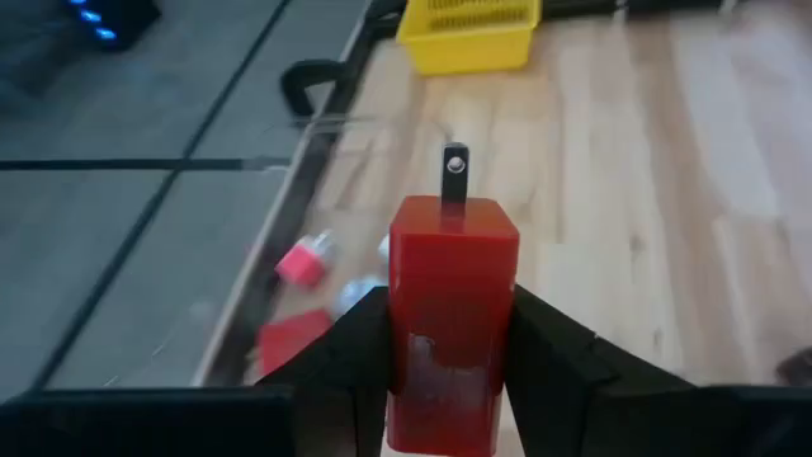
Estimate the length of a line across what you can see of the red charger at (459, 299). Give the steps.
Physical size ≈ 2.5 cm
Edges: (390, 298), (512, 300)
Size in pixels = √((512 − 390)² + (300 − 298)²) = 122 px
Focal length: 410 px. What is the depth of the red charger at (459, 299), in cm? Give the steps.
Depth = focal length × physical size ÷ size in pixels = 410 × 2.5 ÷ 122 = 8.4 cm
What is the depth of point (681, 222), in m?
0.31
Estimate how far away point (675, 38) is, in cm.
42.6
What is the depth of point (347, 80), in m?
0.50
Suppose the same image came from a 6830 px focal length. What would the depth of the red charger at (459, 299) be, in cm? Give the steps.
Depth = focal length × physical size ÷ size in pixels = 6830 × 2.5 ÷ 122 = 140.0 cm
